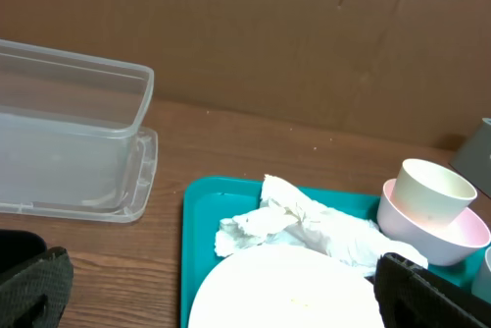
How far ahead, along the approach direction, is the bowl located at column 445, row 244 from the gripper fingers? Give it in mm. 182
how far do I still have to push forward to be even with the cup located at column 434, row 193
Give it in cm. 20.7
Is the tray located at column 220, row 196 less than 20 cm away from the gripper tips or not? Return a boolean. false
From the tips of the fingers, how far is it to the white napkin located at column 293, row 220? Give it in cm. 25.6
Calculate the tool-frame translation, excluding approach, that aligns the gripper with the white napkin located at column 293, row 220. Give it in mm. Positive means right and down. (72, 141)
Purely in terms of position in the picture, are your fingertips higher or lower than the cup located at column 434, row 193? lower
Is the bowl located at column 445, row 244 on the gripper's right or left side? right
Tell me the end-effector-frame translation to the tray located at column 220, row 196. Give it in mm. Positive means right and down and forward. (-6, 147, 254)
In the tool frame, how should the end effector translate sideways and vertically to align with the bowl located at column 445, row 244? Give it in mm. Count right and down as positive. (229, 157)
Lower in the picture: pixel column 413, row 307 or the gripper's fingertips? pixel column 413, row 307
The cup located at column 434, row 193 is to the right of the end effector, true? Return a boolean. true
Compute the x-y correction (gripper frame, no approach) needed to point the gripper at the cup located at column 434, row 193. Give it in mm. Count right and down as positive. (218, 112)
